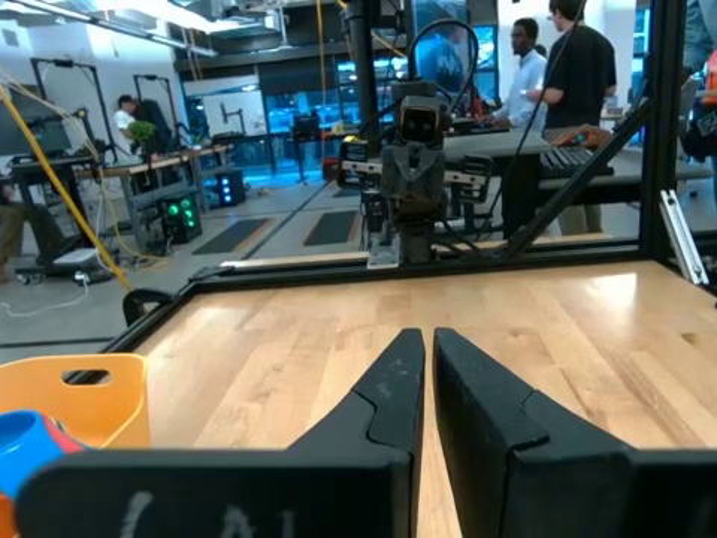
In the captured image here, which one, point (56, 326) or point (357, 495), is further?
point (56, 326)

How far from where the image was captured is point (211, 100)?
5.347 meters

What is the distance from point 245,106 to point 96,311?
9.713 ft

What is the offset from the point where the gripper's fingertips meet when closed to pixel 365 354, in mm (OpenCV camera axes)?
(-8, 74, 425)

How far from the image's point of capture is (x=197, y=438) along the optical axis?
1.386ft

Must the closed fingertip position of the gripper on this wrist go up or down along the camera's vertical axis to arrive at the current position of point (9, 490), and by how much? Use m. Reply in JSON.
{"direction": "down", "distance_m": 0.101}

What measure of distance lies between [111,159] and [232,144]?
1262mm

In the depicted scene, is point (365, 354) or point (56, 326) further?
point (56, 326)

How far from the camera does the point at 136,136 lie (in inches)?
173.27

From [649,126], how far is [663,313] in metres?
0.299

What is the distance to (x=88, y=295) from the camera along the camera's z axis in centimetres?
363.6

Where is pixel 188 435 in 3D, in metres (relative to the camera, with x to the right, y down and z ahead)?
(-0.148, 0.146, 0.429)

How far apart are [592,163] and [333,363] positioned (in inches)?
18.93

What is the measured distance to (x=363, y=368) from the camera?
504 millimetres

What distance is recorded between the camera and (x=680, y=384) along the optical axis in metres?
0.401

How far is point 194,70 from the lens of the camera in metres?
5.242

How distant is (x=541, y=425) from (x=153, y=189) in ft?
16.762

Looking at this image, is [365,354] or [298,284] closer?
[365,354]

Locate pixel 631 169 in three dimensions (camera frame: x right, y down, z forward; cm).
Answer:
(60.2, -22.0, 103.1)

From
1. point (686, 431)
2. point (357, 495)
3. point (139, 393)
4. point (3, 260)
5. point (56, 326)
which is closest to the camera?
point (357, 495)

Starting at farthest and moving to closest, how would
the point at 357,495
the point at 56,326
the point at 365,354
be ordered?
1. the point at 56,326
2. the point at 365,354
3. the point at 357,495

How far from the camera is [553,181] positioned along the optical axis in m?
1.070

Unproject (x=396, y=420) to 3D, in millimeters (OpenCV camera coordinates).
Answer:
(5, 21, 65)

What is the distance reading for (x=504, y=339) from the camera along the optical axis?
526 millimetres

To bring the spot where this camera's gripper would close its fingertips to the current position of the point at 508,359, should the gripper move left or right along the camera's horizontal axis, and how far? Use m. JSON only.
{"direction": "right", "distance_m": 0.136}

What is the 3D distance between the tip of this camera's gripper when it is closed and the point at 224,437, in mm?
359

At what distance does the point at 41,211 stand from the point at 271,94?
2.567 m
